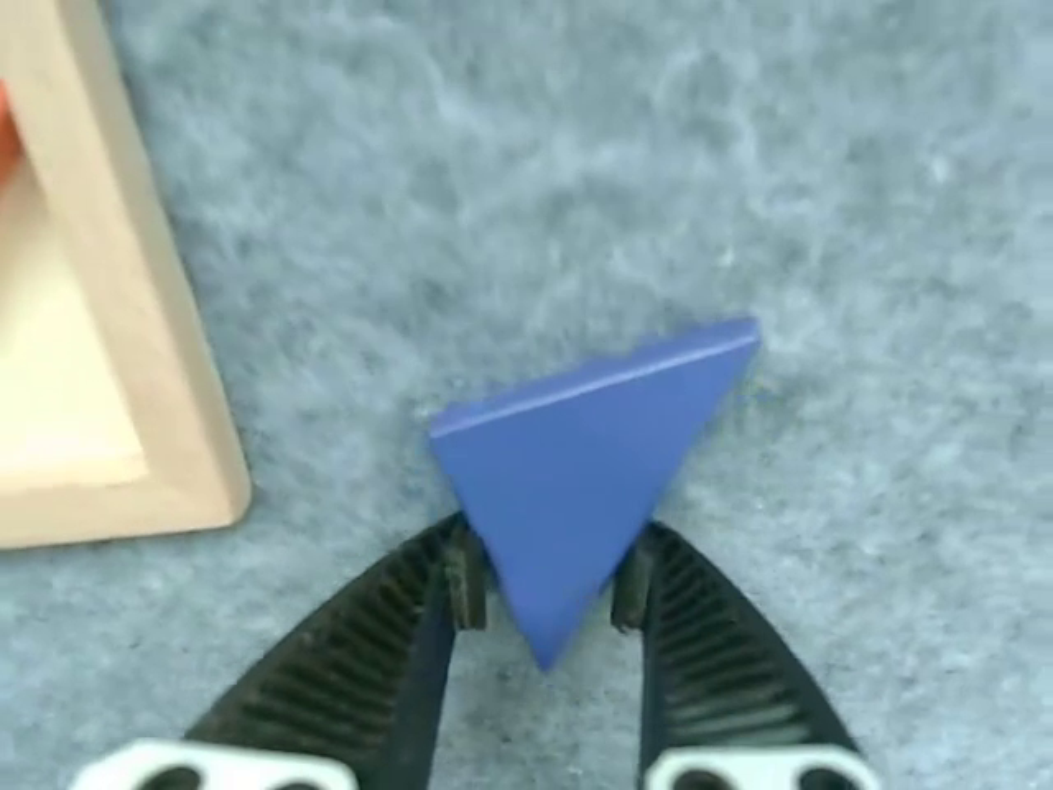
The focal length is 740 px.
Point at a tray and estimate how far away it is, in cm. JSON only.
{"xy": [166, 379], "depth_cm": 11.1}
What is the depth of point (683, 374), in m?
0.109
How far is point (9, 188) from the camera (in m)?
0.102
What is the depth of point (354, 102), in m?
0.101
